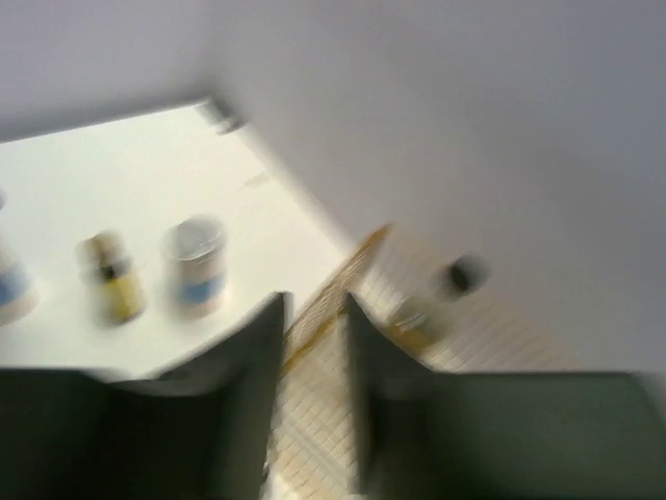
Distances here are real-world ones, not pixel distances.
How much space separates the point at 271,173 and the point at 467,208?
40.7 cm

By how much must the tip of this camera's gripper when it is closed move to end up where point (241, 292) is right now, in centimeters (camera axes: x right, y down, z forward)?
(-13.3, 3.8, 47.2)

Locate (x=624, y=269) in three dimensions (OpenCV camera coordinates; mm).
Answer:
(289, 13, 400)

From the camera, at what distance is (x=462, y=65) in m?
0.453

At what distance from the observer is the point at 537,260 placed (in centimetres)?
47.2

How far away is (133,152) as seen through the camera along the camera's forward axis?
0.748 meters

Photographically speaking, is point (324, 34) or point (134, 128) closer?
point (324, 34)

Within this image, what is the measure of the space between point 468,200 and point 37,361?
57.8cm

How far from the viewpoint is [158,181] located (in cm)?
71.9

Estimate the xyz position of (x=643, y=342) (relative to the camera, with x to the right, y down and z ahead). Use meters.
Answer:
(0.318, 0.088, 0.412)

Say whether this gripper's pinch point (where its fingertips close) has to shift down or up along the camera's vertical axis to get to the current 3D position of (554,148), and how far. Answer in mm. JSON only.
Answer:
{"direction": "up", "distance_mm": 126}

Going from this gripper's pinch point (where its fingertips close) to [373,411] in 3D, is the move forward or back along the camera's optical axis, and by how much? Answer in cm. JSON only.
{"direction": "back", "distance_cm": 10.0}

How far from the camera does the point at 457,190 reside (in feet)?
1.719

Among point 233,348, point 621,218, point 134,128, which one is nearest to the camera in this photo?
point 233,348

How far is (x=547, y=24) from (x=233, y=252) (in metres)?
0.507

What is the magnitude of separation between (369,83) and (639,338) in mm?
448

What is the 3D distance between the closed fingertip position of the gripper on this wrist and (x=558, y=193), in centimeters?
37.6

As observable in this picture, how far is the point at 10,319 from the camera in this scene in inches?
20.72

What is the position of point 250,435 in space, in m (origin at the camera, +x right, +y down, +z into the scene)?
(-0.016, 0.035, 0.079)

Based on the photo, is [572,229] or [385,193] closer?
[572,229]

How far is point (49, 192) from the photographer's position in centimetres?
65.7

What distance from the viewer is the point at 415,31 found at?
48.3 cm

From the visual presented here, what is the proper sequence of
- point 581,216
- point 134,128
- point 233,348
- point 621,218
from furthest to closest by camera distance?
point 134,128, point 581,216, point 621,218, point 233,348

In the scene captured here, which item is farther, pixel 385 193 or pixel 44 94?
pixel 44 94

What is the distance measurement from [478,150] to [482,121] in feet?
0.111

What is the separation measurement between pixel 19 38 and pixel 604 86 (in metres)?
0.835

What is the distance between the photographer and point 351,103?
617mm
